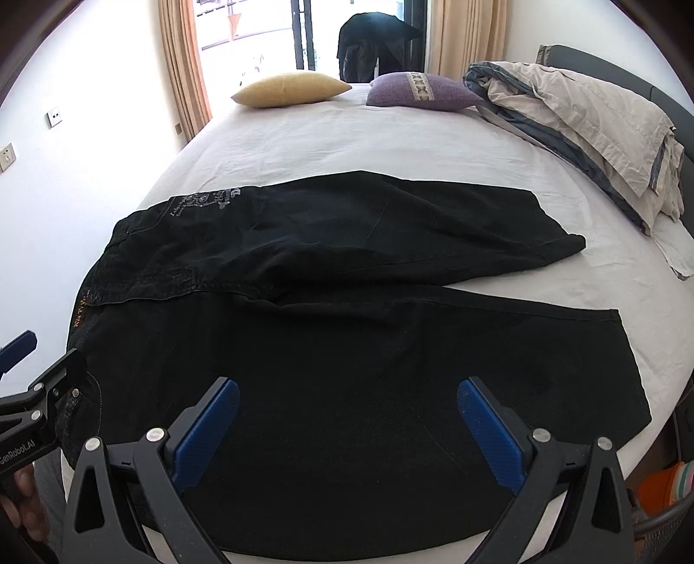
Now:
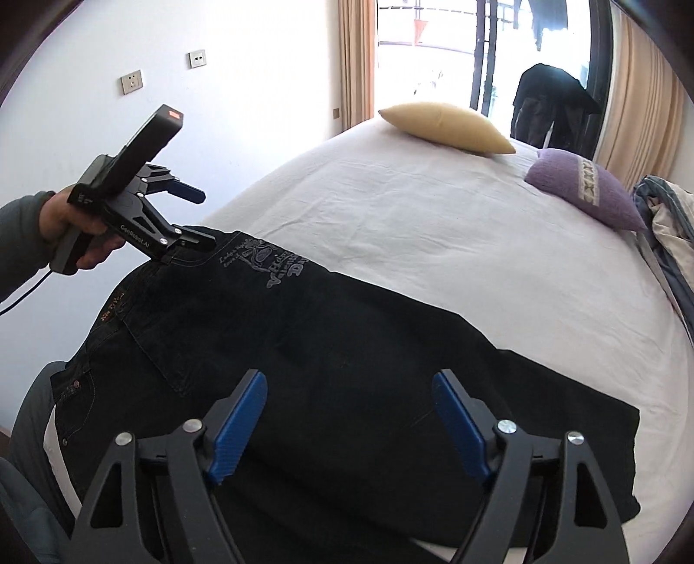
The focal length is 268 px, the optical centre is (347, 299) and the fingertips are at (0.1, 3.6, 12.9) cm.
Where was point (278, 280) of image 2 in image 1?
[227, 202]
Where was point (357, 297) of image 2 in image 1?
[290, 188]
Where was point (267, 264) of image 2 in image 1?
[212, 200]
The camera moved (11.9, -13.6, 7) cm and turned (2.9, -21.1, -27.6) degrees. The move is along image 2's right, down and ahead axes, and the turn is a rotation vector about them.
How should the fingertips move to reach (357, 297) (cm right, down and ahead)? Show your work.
Match in image 1: (290, 188)
Lens distortion: too large to triangulate
Estimated depth ≈ 30.6 cm
Right of the camera = (x - centre x) × depth / focal length = (357 - 347) × 30.6 / 268 = 1.1 cm
Down from the camera = (y - centre y) × depth / focal length = (297 - 299) × 30.6 / 268 = -0.2 cm
From the fingertips = (right, down, depth) - fingertips = (1.1, -0.2, 30.6) - (0.1, 3.6, 12.9) = (1.0, -3.8, 17.7) cm
If I closed now, would that point be between the fingertips? no
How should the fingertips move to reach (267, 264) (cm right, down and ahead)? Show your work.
Match in image 1: (212, 200)
Lens distortion: too large to triangulate
Estimated depth ≈ 32.9 cm
Right of the camera ≈ -10.1 cm
Down from the camera ≈ -4.4 cm
From the fingertips = (right, down, depth) - fingertips = (-10.1, -4.4, 32.9) - (0.1, 3.6, 12.9) = (-10.2, -8.0, 20.0) cm
If I closed now, would that point be between the fingertips? no
